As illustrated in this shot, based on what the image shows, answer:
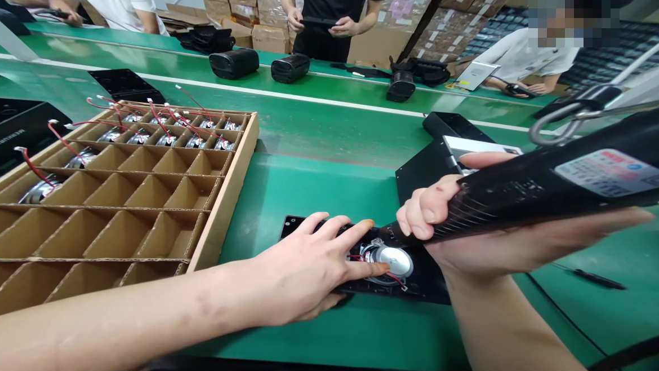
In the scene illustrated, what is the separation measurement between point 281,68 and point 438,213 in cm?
85.7

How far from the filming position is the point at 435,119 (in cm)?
58.7

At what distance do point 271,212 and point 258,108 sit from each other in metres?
0.476

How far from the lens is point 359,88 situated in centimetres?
83.5

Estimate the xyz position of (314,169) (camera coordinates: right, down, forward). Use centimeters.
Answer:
(-3.5, -4.7, 38.5)

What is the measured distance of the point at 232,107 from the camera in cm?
51.0

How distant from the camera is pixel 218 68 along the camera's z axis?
59.7cm

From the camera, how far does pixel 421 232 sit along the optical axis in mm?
149

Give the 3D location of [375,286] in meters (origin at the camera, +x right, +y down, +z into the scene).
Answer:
(0.058, 0.171, 0.241)

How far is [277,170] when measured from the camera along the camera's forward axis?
1.183ft

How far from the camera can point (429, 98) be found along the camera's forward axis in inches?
41.48

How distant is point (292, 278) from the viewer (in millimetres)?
150

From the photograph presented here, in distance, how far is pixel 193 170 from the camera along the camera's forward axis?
0.260 metres

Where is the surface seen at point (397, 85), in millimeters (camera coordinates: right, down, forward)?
(271, -534, 734)

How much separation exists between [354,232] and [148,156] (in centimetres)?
36.6
